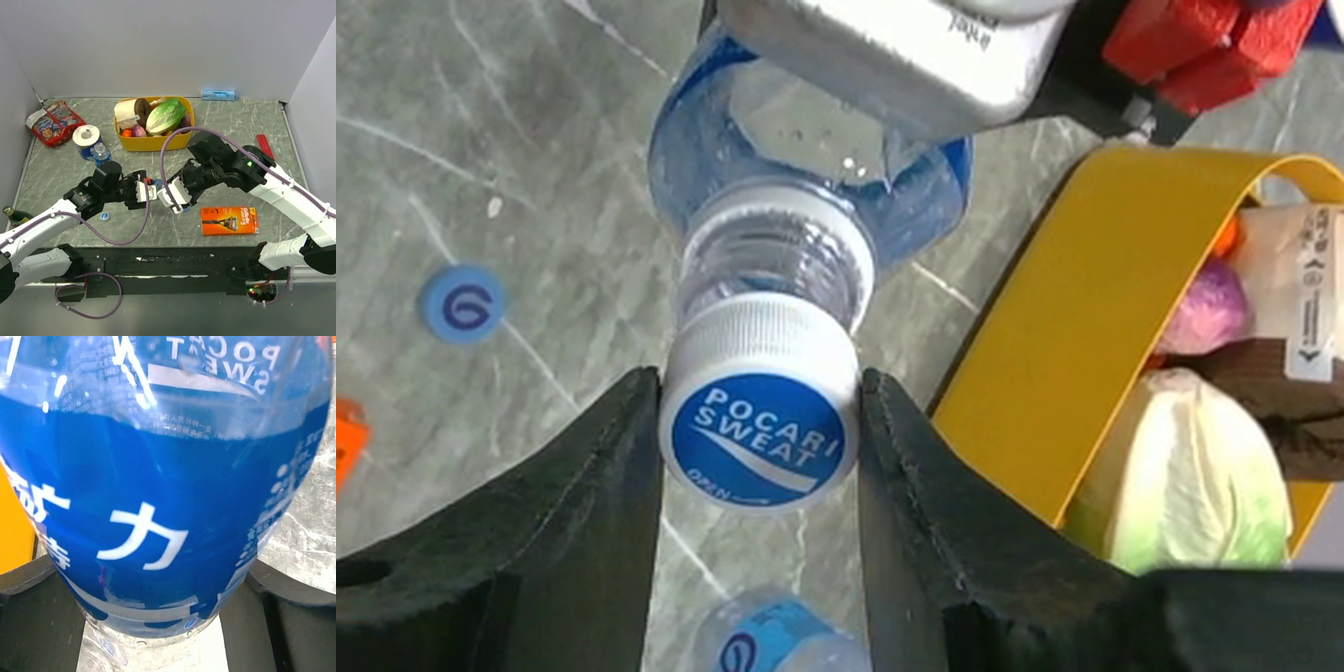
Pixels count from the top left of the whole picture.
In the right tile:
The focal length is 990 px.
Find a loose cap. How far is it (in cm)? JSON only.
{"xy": [467, 307], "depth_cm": 39.2}
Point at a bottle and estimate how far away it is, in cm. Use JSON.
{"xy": [780, 267], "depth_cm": 15.2}
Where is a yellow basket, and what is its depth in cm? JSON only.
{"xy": [1039, 329], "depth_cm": 50.1}
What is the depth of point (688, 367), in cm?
13.7
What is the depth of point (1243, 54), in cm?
10.6
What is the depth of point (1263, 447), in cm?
46.2
